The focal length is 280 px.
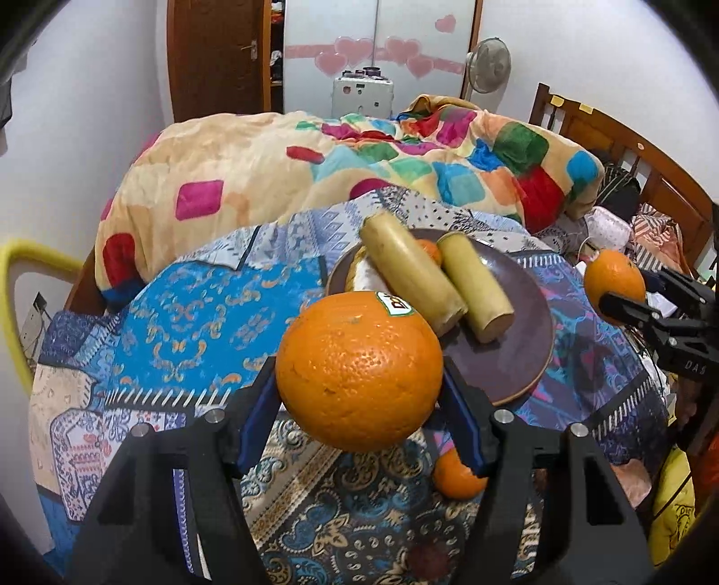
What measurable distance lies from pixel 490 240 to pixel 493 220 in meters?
0.241

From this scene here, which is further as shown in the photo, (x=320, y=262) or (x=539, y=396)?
(x=320, y=262)

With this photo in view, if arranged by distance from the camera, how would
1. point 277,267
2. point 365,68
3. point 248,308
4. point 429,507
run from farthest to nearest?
point 365,68 → point 277,267 → point 248,308 → point 429,507

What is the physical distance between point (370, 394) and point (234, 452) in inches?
1.73

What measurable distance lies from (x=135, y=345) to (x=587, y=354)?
1.391 ft

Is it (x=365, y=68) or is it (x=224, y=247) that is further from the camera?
(x=365, y=68)

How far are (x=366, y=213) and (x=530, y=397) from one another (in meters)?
0.317

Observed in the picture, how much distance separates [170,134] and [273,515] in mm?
751

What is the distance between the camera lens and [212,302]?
0.219m

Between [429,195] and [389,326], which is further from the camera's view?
[429,195]

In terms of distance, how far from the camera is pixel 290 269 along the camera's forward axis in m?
0.251

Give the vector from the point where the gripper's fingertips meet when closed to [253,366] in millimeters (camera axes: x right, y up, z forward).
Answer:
(-77, -20, 55)

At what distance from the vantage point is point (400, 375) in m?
0.083

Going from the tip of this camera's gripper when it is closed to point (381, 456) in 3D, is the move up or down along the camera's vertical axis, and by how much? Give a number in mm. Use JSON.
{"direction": "down", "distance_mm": 66}

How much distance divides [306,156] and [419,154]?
0.265 m

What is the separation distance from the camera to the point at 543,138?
1.668ft

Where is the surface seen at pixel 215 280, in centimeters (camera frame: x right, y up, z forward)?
(-13.7, 0.9, 23.7)

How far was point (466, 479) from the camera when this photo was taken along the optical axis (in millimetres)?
113

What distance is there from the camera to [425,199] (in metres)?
0.441

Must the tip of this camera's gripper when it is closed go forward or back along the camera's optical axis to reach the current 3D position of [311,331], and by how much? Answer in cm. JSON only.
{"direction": "back", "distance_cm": 3.7}

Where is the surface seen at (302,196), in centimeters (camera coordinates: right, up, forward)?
(-9.5, 15.4, 43.2)

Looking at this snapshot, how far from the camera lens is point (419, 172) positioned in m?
0.509

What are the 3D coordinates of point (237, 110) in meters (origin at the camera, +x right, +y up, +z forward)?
(-1.079, 1.567, 1.863)

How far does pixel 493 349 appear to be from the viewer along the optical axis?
197 millimetres

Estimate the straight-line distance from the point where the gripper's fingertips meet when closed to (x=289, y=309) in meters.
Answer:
0.110

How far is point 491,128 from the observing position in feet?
2.039

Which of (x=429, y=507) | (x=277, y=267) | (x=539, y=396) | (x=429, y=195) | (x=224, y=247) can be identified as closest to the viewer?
(x=429, y=507)
